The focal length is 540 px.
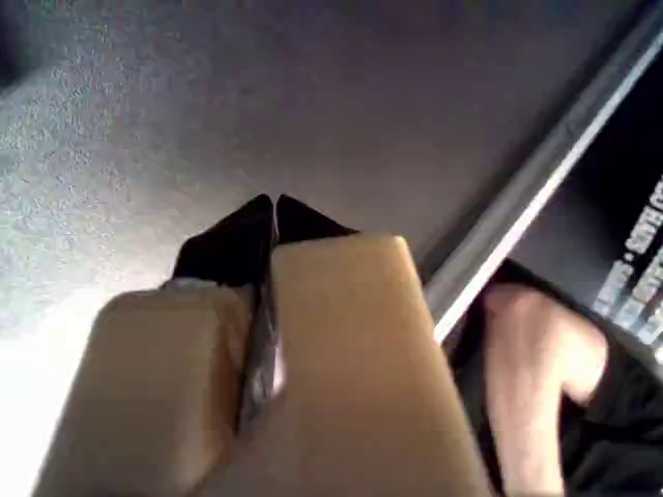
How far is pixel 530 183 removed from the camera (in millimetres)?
414

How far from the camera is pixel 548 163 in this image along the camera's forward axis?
0.418 meters

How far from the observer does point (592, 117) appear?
0.425 m
